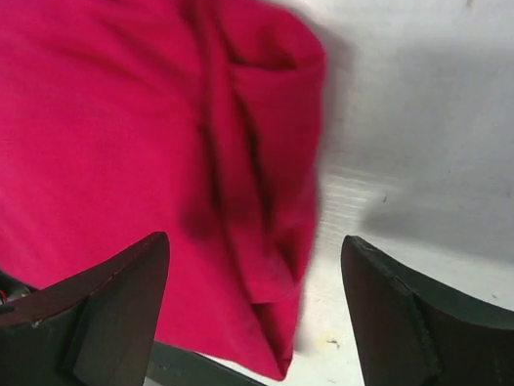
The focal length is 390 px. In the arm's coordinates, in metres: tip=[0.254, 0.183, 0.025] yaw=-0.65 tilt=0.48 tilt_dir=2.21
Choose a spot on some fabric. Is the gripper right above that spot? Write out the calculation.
Fabric: pixel (137, 99)
Where the gripper would land: (269, 220)
Gap right in the image ≈ -0.055 m
Gap up in the image ≈ 0.043 m
Image right, in the arm's axes = (cos(yaw), sin(yaw)) = (cos(-0.65), sin(-0.65)) = (0.796, -0.605)
Image up, in the arm's axes = (-sin(yaw), cos(yaw)) = (0.605, 0.796)
Move = gap right * image right + gap up * image up = -0.055 * (0.796, -0.605) + 0.043 * (0.605, 0.796) = (-0.018, 0.068) m
Goal = tip + move = (0.254, 0.183) + (-0.018, 0.068) = (0.236, 0.251) m
Distance to move = sqrt((-0.018)^2 + 0.068^2) = 0.070 m
Lined up (within 0.02 m)? 0.070 >= 0.02, so no
